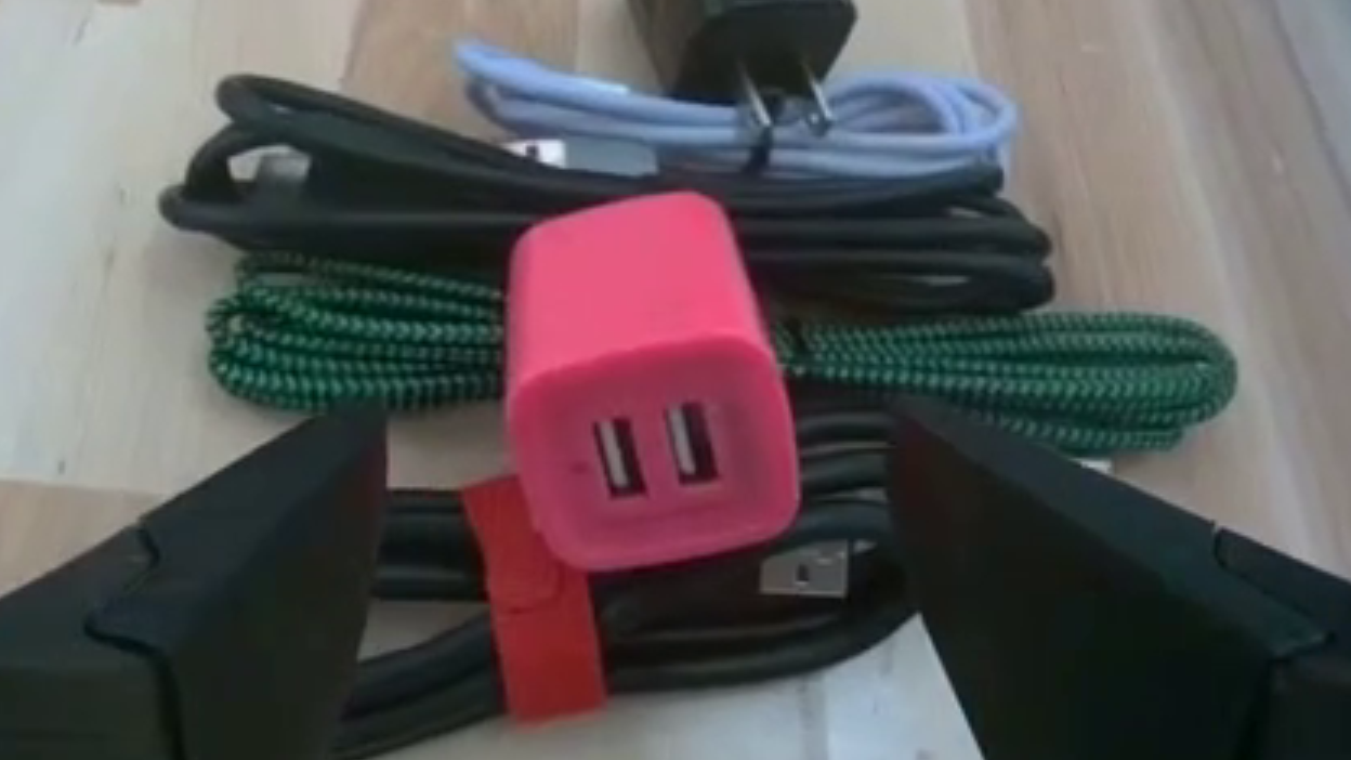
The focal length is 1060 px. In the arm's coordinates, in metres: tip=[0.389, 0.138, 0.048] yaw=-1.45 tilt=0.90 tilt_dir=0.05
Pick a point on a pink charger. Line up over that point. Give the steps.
Pink charger: at (628, 375)
Spot straight below the gripper: (614, 497)
Offset right in the picture ≈ -0.001 m
Offset up in the picture ≈ 0.010 m
Picture right, in the arm's axes = (cos(yaw), sin(yaw)) = (cos(-1.45), sin(-1.45)) = (0.121, -0.993)
Picture up, in the arm's axes = (-sin(yaw), cos(yaw)) = (0.993, 0.121)
Move = offset right * picture right + offset up * picture up = -0.001 * (0.121, -0.993) + 0.010 * (0.993, 0.121) = (0.010, 0.002) m
Target = tip + move = (0.389, 0.138) + (0.010, 0.002) = (0.399, 0.140) m
Length of the move = sqrt(0.010^2 + 0.002^2) = 0.010 m
Lined up to begin with (within 0.02 m)? 0.010 < 0.02, so yes
